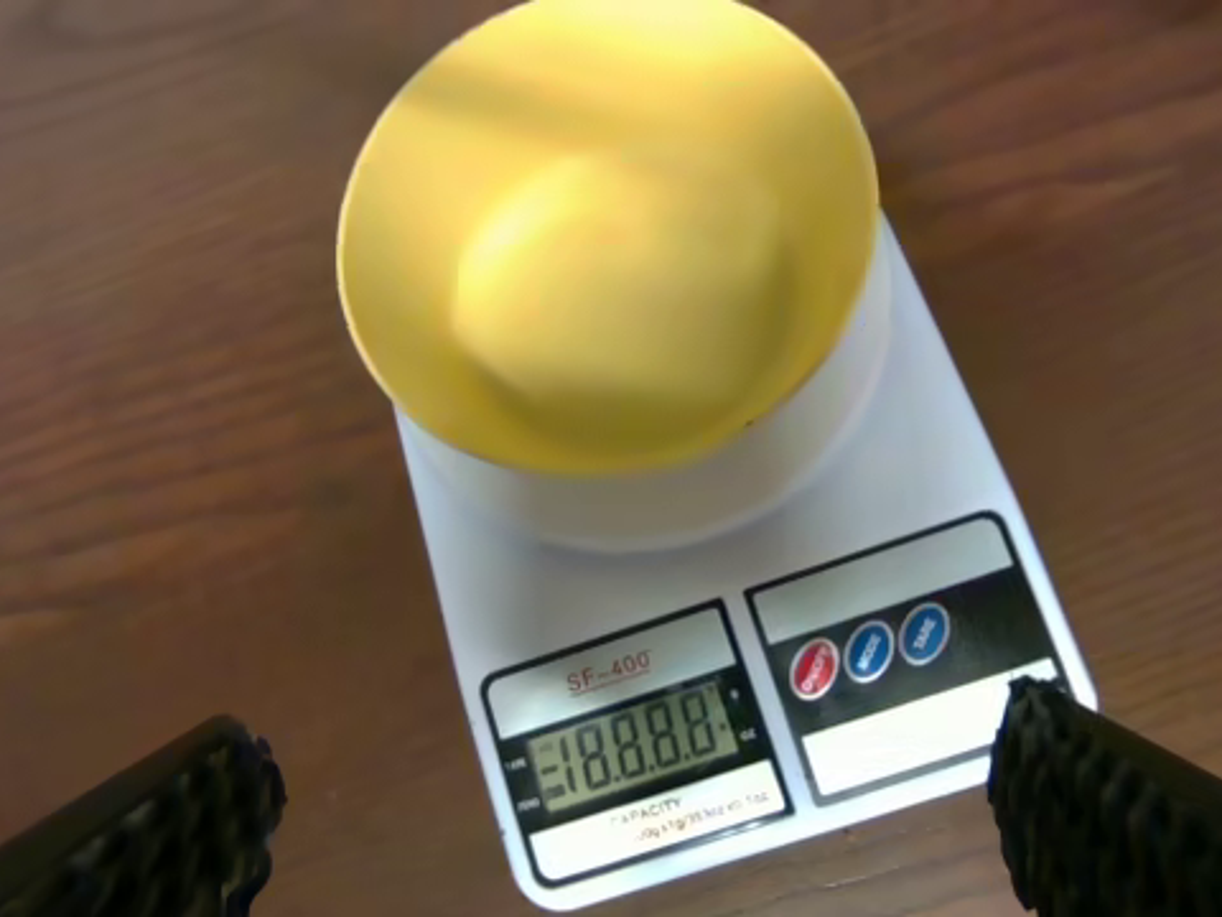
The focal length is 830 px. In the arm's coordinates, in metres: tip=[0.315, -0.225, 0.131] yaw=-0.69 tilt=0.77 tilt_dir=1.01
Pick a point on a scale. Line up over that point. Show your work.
Scale: pixel (953, 472)
Where the gripper would land: (682, 739)
Gap right in the image ≈ 0.071 m
Gap up in the image ≈ 0.066 m
Image right, in the arm's axes = (cos(yaw), sin(yaw)) = (cos(-0.69), sin(-0.69)) = (0.771, -0.637)
Image up, in the arm's axes = (-sin(yaw), cos(yaw)) = (0.637, 0.771)
Move = gap right × image right + gap up × image up = 0.071 × (0.771, -0.637) + 0.066 × (0.637, 0.771) = (0.097, 0.006) m
Goal = tip + move = (0.315, -0.225) + (0.097, 0.006) = (0.412, -0.219) m
Length of the move = √(0.097² + 0.006²) = 0.097 m
Lined up already (within 0.02 m)? 0.097 ≥ 0.02, so no
